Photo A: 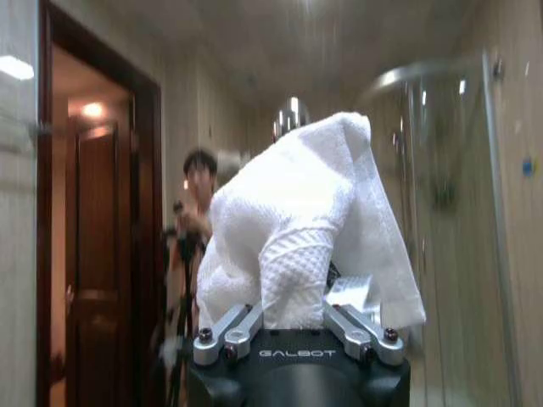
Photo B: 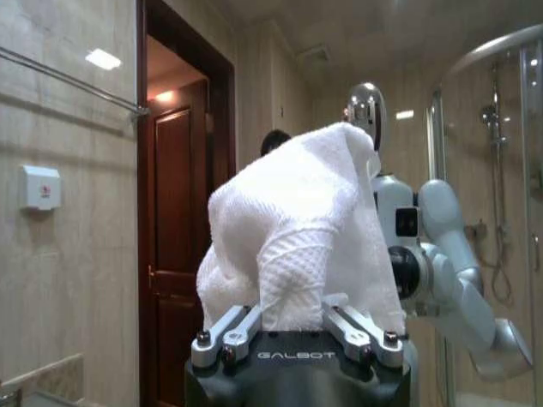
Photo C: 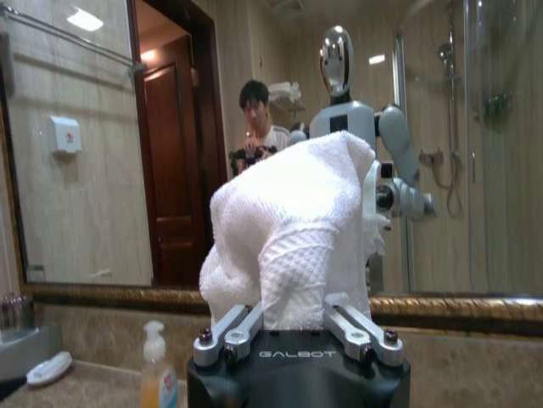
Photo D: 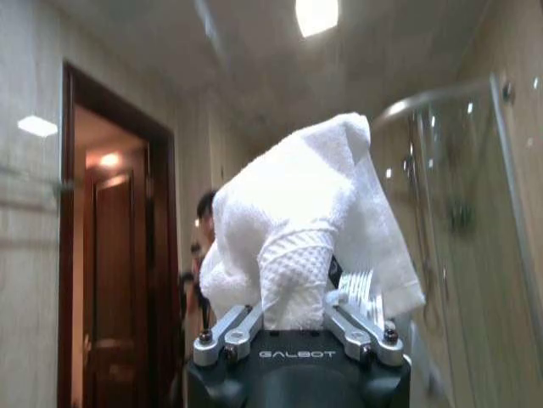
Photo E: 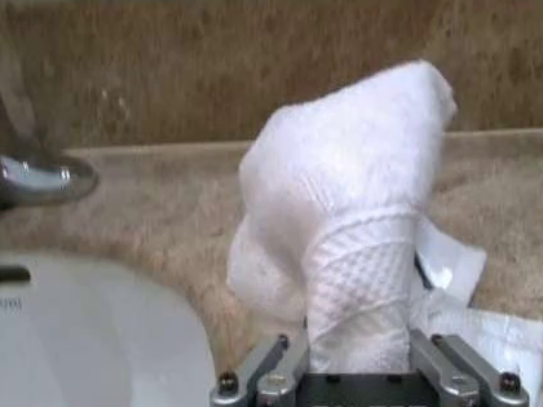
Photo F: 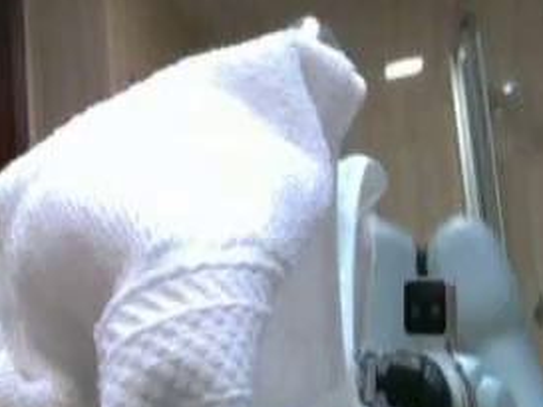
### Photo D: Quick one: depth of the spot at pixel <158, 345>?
Roughly 6.2 ft.

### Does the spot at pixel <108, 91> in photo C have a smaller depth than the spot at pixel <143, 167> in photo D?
Yes.

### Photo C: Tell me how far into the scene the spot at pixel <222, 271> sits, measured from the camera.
Roughly 0.7 ft.

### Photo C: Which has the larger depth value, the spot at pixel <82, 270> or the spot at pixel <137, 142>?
The spot at pixel <137, 142>.

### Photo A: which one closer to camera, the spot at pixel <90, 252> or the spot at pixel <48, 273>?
The spot at pixel <48, 273>.

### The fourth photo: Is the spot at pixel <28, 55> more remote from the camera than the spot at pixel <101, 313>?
No.

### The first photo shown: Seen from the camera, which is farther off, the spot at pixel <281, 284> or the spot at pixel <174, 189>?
The spot at pixel <174, 189>.

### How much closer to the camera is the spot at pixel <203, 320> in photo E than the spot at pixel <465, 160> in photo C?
7.2 ft.

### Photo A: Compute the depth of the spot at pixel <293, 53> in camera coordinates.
Roughly 7.2 ft.

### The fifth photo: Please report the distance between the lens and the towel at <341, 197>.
Roughly 0.6 ft.

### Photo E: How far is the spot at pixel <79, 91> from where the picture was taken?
Roughly 1.5 ft.

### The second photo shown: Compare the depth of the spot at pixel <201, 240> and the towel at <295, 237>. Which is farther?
The spot at pixel <201, 240>.

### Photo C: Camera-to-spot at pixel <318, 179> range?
Roughly 0.6 ft.

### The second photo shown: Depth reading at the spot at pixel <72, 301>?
Roughly 3.3 ft.

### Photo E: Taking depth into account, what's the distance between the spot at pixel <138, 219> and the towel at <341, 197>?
Roughly 0.8 ft.

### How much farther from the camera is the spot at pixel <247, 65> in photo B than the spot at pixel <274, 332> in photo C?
6.2 ft.

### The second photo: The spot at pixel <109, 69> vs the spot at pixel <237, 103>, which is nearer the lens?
The spot at pixel <109, 69>.

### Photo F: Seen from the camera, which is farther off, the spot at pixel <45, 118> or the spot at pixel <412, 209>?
The spot at pixel <412, 209>.

